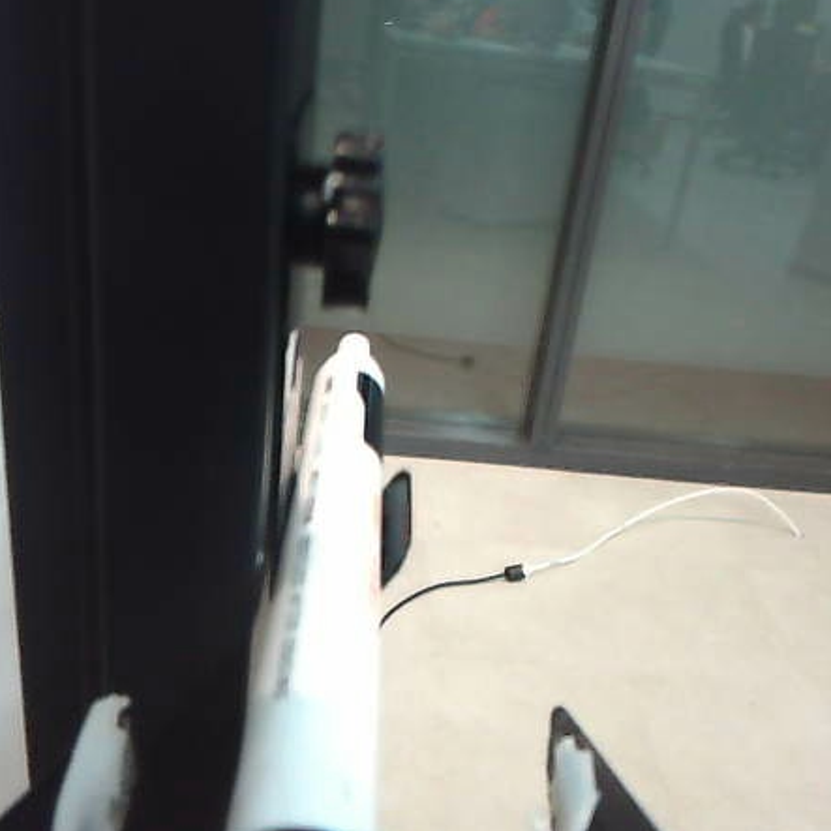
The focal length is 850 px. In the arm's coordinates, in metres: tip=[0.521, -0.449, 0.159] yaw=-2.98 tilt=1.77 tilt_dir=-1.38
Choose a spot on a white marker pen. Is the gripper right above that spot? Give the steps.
White marker pen: at (323, 634)
Where the gripper would land: (345, 724)
Gap right in the image ≈ -0.004 m
Gap up in the image ≈ 0.014 m
Image right, in the arm's axes = (cos(yaw), sin(yaw)) = (cos(-2.98), sin(-2.98)) = (-0.987, -0.161)
Image up, in the arm's axes = (-sin(yaw), cos(yaw)) = (0.161, -0.987)
Move = gap right * image right + gap up * image up = -0.004 * (-0.987, -0.161) + 0.014 * (0.161, -0.987) = (0.006, -0.013) m
Target = tip + move = (0.521, -0.449) + (0.006, -0.013) = (0.527, -0.462) m
Length of the move = sqrt(0.006^2 + (-0.013)^2) = 0.014 m
Lined up (within 0.02 m)? 0.014 < 0.02, so yes
